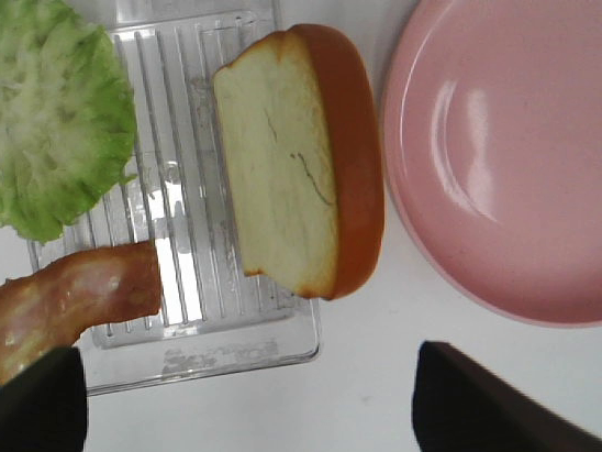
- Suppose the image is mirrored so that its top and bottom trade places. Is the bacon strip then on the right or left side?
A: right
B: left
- B
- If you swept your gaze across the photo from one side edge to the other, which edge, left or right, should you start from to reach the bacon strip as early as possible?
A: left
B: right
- A
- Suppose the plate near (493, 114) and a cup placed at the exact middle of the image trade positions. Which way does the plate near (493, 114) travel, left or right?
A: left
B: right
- A
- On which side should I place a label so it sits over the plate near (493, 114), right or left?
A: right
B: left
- A
